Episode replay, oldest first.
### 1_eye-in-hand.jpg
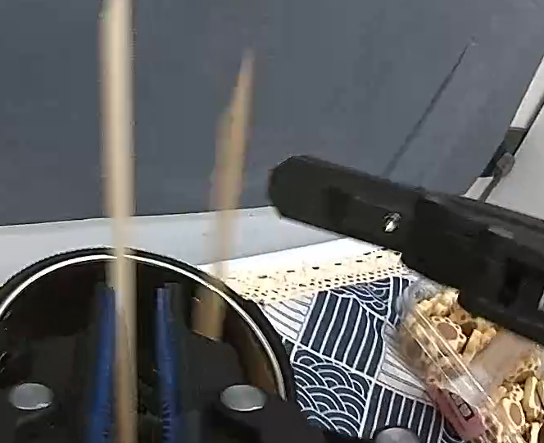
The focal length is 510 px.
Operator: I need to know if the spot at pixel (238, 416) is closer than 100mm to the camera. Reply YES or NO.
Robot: YES
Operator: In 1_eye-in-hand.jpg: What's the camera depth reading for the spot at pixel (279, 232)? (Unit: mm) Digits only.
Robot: 487
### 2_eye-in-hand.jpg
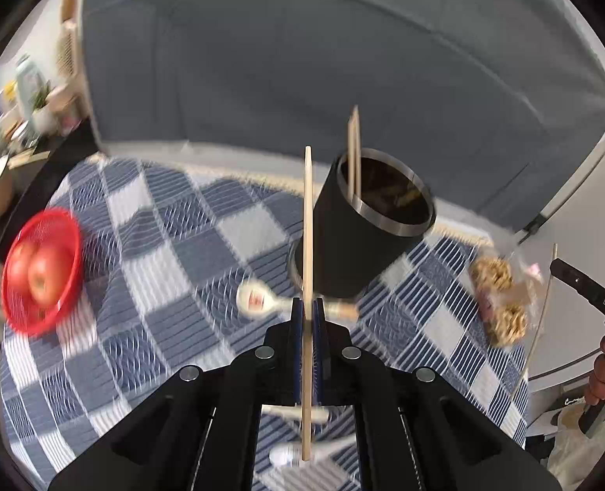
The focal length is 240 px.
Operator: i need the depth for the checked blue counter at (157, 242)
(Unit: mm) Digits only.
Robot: 280
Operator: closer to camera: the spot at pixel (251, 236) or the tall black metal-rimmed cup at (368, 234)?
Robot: tall black metal-rimmed cup at (368, 234)
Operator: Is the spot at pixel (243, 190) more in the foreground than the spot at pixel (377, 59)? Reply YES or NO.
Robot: NO
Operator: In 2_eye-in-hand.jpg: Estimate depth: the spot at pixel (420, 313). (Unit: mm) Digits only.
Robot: 314
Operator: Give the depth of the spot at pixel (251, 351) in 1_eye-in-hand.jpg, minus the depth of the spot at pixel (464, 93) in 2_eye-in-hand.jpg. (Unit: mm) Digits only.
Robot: -99
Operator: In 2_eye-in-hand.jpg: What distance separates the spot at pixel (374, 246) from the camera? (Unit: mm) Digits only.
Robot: 189
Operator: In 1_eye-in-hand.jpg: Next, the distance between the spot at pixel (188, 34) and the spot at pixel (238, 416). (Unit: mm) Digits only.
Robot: 276
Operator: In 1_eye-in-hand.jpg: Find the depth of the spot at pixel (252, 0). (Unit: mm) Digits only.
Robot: 307
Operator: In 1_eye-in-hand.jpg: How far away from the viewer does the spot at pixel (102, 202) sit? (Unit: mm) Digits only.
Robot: 361
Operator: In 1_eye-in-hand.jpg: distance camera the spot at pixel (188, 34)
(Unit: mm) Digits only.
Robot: 300
